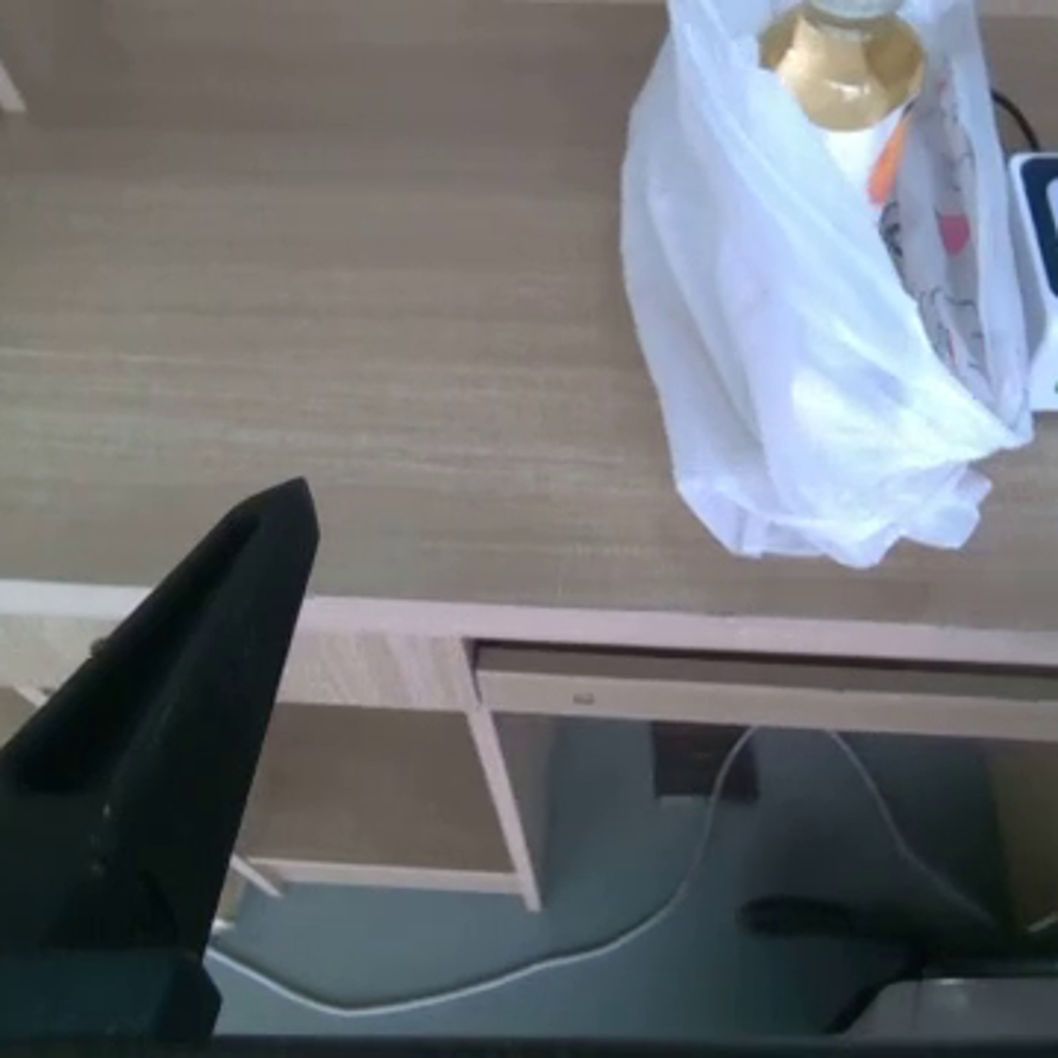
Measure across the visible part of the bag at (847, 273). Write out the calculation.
Actual span ≈ 16.2 cm
Edge pixels: (630, 301), (1012, 253)
Apparent span = √((1012 − 630)² + (301 − 253)²) = 385 px
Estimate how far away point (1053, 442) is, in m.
0.434
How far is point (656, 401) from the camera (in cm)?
44.4
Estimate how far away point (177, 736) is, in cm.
8.8
